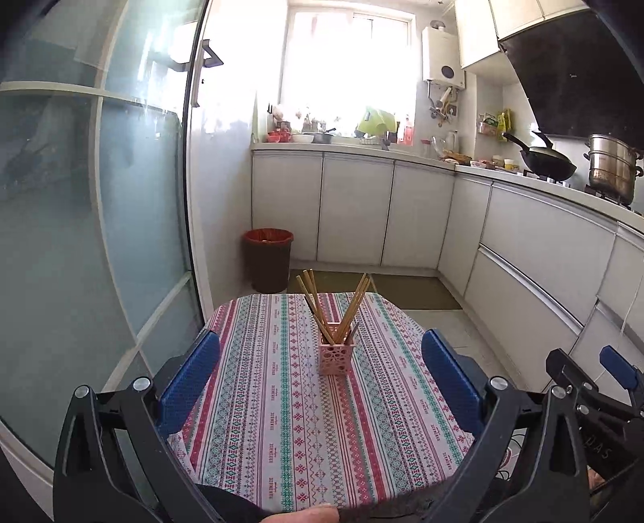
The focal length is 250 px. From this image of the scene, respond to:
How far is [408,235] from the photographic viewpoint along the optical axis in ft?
4.77

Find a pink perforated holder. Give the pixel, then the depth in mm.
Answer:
(336,354), 491 mm

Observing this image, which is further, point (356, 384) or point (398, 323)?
point (398, 323)

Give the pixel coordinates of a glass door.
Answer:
(81, 221)

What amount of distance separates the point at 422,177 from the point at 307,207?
695mm

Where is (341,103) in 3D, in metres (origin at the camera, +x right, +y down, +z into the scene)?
(0.155, -1.262, 1.668)

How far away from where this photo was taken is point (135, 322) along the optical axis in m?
0.31

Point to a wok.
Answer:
[547,162]

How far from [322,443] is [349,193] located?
4.056ft

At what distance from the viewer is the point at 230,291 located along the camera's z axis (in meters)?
1.10

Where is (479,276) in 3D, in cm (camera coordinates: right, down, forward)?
(78.4, 6.6, 106.2)

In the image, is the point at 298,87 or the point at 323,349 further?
the point at 298,87

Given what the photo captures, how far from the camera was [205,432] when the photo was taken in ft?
1.12

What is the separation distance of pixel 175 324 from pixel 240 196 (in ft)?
2.83

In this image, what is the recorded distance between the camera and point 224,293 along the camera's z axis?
1.03 metres

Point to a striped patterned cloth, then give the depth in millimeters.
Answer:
[281,422], 394 millimeters

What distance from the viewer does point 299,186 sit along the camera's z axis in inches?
52.74

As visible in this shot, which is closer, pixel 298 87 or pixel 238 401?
pixel 238 401

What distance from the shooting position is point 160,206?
38.8 cm

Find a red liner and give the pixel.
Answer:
(269, 235)

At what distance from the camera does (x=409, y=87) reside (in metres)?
1.54

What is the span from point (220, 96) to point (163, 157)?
0.53 meters
